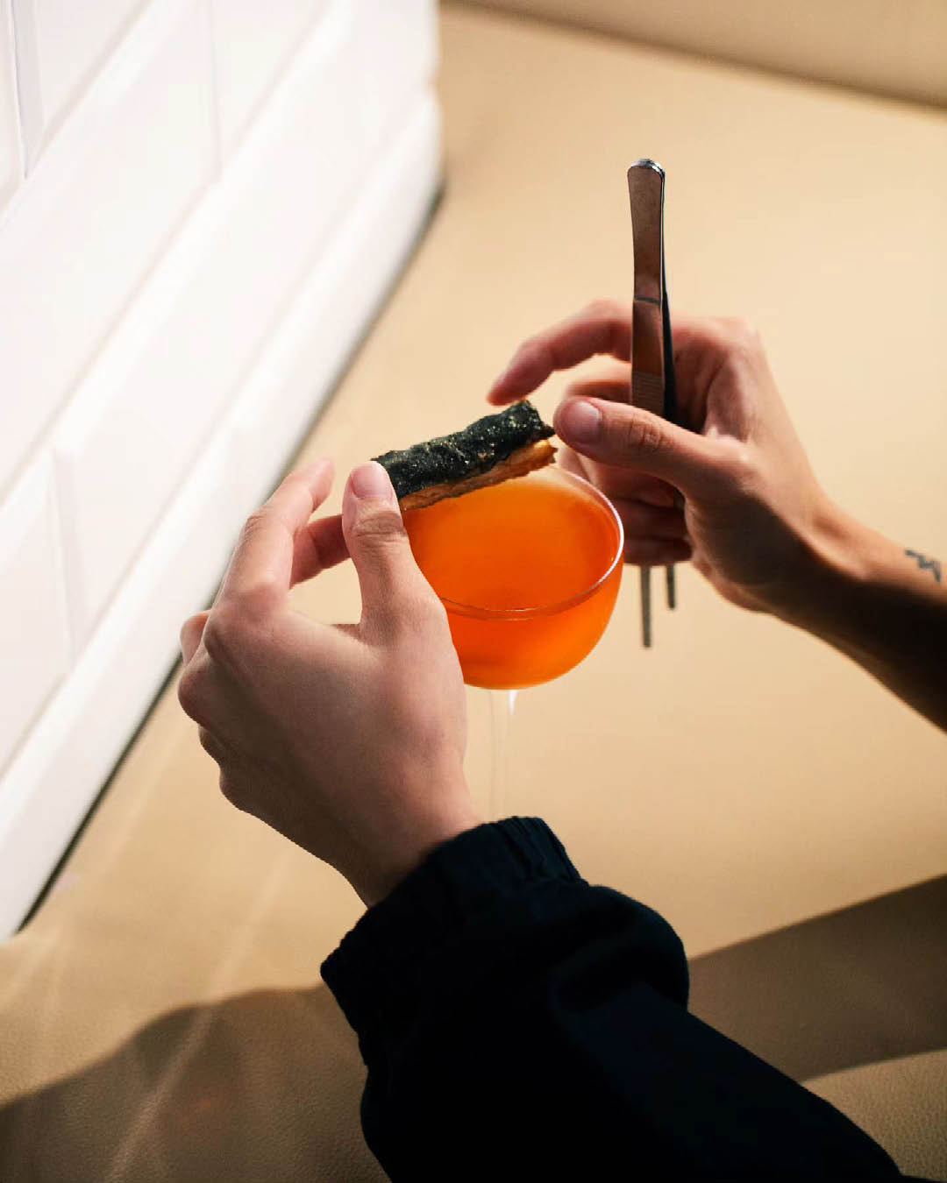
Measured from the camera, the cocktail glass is 77 cm away.
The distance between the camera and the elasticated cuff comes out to 66 cm.
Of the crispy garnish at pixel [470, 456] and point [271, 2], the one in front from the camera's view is the crispy garnish at pixel [470, 456].
